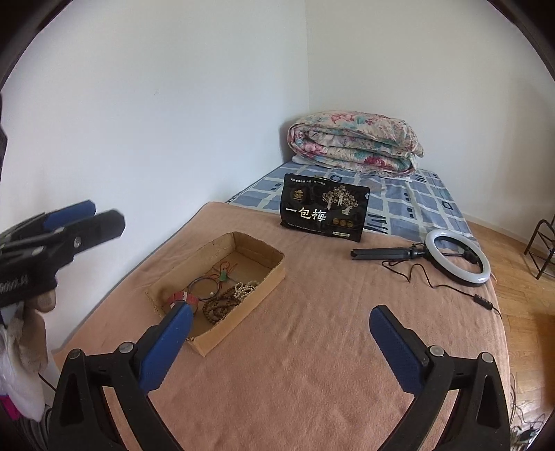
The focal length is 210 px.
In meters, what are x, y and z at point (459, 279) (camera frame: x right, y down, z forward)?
(0.465, 0.100, 0.398)

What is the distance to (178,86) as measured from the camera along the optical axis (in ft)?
1.49

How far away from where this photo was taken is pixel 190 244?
1.891 ft

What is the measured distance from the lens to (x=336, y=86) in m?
1.19

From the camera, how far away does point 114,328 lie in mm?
341

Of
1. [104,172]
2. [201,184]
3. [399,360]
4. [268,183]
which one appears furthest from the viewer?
[268,183]

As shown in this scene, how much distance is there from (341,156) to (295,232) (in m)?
0.69

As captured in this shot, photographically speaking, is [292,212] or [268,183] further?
[268,183]

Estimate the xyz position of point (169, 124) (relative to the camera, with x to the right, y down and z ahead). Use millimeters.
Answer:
(-317, -335, 487)

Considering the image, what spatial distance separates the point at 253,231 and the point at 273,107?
759 millimetres

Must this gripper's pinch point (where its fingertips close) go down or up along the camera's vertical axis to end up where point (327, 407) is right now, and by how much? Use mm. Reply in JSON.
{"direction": "down", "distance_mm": 212}

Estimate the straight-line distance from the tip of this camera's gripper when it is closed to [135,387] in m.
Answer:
0.10

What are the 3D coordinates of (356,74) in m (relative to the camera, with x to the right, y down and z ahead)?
(0.540, -1.161, 1.082)

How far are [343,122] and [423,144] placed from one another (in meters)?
0.74

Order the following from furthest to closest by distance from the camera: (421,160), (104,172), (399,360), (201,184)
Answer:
(421,160), (201,184), (104,172), (399,360)

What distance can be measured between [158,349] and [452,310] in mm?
536

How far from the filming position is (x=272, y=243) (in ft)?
1.87

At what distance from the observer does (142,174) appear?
46.4cm

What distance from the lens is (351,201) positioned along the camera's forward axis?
531 mm

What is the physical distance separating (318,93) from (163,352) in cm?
168.9

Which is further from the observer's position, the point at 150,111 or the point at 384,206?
the point at 384,206

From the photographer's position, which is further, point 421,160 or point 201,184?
point 421,160

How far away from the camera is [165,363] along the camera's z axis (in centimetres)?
7.3

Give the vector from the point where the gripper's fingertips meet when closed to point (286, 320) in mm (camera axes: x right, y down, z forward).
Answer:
(13, 111, 251)

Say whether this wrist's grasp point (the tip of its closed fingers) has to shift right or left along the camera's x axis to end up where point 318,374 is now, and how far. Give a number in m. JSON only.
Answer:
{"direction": "right", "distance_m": 0.062}

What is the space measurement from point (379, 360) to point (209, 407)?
0.29 m

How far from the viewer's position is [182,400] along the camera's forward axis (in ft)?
0.81
